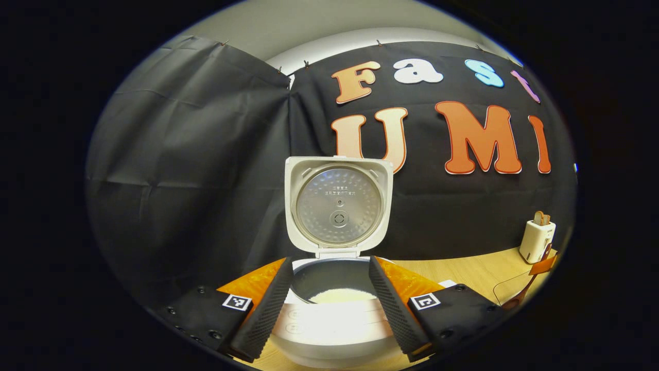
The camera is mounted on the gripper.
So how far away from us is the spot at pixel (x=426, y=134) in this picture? 493 mm from the camera.
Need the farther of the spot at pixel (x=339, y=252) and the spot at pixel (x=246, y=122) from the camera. The spot at pixel (x=246, y=122), it's more distant.
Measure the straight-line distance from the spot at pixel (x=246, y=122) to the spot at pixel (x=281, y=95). Roughly 467 mm in a straight line.
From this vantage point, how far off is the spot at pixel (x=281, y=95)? It's about 950 mm away.
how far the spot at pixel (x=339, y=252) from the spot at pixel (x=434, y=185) Around 411 mm.
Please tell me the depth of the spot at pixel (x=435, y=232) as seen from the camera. 512 mm.
